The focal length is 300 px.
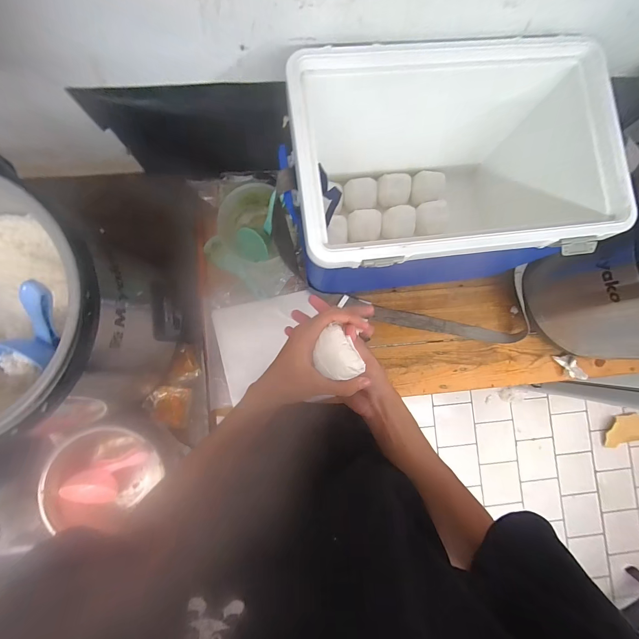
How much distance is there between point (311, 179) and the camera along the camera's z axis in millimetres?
437

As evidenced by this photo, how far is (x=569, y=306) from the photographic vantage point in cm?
71.5

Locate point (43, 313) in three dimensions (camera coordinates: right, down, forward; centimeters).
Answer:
(-37.1, -0.7, 41.1)

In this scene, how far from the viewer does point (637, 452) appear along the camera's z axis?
141.3cm

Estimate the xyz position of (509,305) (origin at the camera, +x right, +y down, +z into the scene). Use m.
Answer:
(0.495, -0.035, 0.793)

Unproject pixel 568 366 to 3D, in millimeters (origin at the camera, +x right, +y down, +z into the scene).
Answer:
(623, 118, 756)

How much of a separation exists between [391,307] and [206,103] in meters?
0.580

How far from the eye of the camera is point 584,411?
141.1 cm

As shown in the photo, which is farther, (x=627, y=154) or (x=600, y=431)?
(x=600, y=431)

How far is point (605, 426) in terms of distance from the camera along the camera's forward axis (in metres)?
1.419

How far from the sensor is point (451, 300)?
0.783m

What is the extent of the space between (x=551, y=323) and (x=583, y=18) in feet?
1.927

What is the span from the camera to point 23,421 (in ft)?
1.165

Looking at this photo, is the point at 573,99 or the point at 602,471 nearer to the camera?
the point at 573,99

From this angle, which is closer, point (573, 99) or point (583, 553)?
point (573, 99)

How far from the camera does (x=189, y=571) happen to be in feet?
1.248

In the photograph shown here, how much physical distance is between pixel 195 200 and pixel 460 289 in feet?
2.236

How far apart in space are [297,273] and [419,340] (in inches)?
13.96

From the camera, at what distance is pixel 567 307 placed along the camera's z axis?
720mm

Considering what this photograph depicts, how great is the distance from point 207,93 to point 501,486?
5.948 feet

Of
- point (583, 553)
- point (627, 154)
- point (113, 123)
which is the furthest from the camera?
point (583, 553)

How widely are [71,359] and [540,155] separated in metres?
0.828

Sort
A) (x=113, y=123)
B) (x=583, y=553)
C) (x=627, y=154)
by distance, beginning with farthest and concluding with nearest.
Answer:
(x=583, y=553) → (x=113, y=123) → (x=627, y=154)
